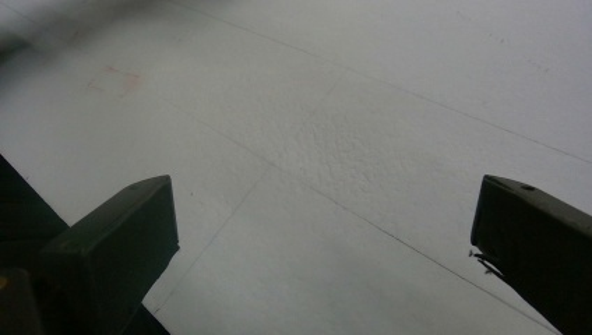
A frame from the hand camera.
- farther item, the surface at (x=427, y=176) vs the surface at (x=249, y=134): the surface at (x=249, y=134)
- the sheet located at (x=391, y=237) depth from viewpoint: 0.166 m
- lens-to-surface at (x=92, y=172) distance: 0.219 m
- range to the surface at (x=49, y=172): 0.225 m
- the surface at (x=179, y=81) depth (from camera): 0.246 m
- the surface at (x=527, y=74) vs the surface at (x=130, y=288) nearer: the surface at (x=130, y=288)
